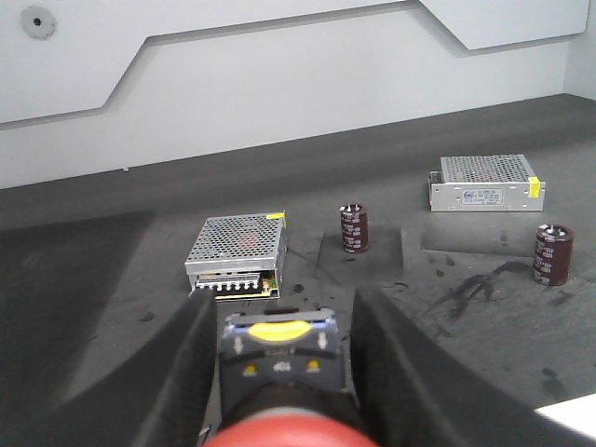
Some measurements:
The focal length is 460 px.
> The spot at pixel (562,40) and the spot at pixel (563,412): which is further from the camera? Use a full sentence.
In terms of distance to the camera, between the spot at pixel (562,40) and the spot at pixel (563,412) the larger belongs to the spot at pixel (562,40).
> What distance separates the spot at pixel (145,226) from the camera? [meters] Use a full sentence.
The z-distance from the camera to the spot at pixel (145,226) is 0.678 m.
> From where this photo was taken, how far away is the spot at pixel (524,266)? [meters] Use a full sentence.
The camera sees the spot at pixel (524,266) at a depth of 0.471 m.
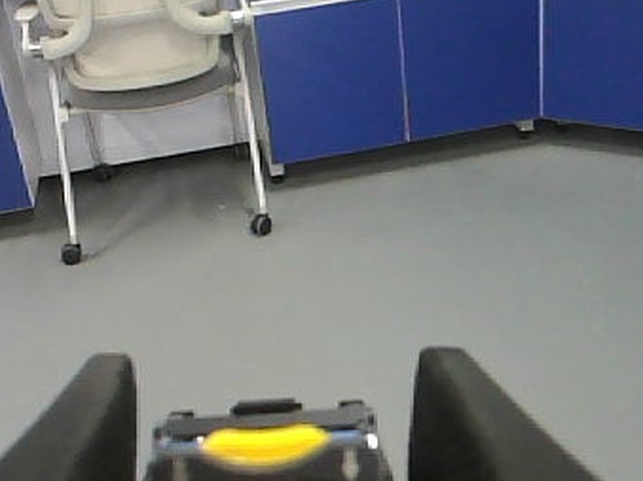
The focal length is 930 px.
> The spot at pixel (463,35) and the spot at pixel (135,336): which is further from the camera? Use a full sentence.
In terms of distance to the camera, between the spot at pixel (463,35) and the spot at pixel (135,336) the larger belongs to the spot at pixel (463,35).
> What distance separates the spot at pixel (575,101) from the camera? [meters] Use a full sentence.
The z-distance from the camera to the spot at pixel (575,101) is 2.640 m.
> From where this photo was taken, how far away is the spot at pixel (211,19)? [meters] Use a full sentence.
The camera sees the spot at pixel (211,19) at a depth of 2.177 m.
